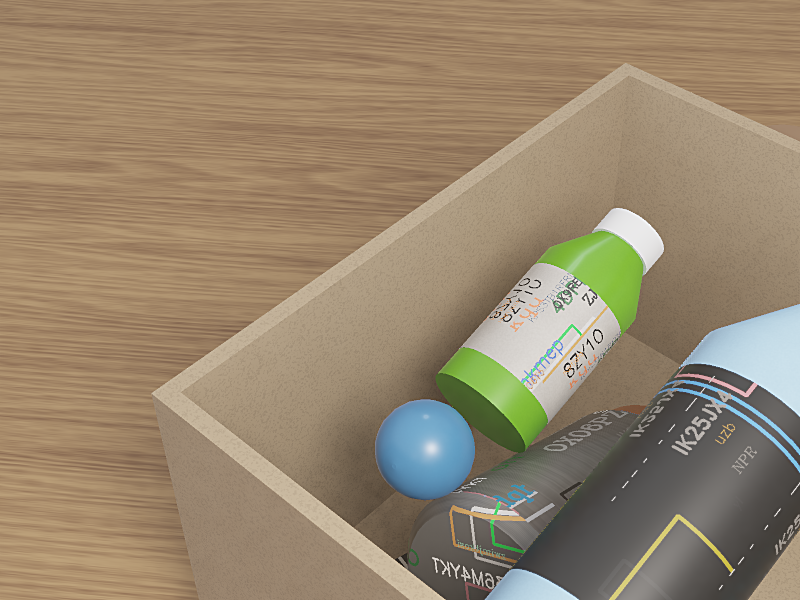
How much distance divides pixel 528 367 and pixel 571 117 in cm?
14.4

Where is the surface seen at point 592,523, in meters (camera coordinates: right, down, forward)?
(0.064, 0.075, 0.425)

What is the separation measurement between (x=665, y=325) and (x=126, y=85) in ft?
1.47

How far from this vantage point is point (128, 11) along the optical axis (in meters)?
1.01

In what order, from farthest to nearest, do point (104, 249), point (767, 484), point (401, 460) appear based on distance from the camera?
point (104, 249) → point (401, 460) → point (767, 484)

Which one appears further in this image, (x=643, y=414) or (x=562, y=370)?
(x=562, y=370)

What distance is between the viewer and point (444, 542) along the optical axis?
1.661 ft

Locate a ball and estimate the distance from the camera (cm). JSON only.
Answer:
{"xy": [424, 449], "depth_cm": 48.7}

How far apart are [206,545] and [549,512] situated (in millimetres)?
145

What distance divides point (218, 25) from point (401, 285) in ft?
1.62

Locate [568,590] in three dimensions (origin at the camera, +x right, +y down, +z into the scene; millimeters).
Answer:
(54, 94, 410)

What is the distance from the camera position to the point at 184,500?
1.698 feet

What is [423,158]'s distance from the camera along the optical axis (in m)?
0.86

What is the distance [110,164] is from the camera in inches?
33.96

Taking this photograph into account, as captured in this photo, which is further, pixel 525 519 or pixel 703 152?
pixel 703 152

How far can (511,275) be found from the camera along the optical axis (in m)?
0.63

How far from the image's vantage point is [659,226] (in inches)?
26.25

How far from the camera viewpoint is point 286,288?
0.77 metres
